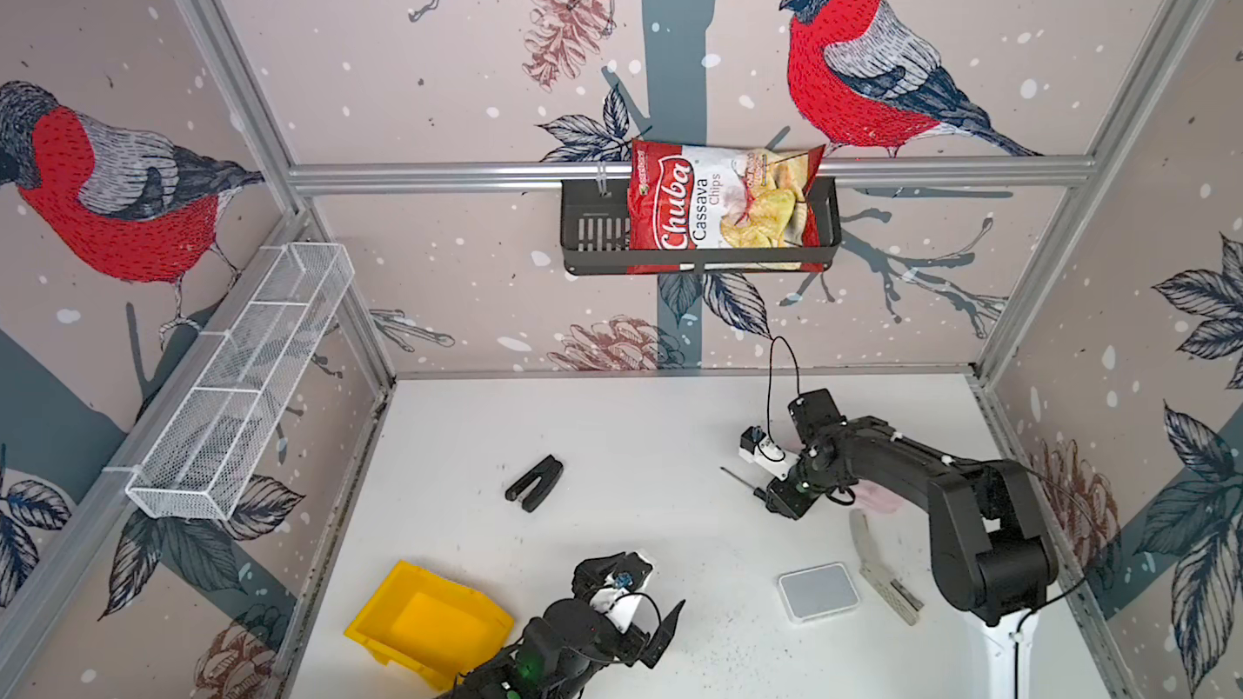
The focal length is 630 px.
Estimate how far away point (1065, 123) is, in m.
0.903
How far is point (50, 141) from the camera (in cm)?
60.6
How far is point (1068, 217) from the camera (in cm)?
99.6
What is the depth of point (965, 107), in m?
0.902
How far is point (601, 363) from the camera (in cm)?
125.8
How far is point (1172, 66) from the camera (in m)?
0.819
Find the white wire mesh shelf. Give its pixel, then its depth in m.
(191, 463), 0.710 m
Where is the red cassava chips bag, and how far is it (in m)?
(683, 196), 0.891 m
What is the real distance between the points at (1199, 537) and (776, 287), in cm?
70.1
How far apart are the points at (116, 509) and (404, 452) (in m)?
0.513
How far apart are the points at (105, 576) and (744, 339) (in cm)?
99.6
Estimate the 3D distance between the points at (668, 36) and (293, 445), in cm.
81.2
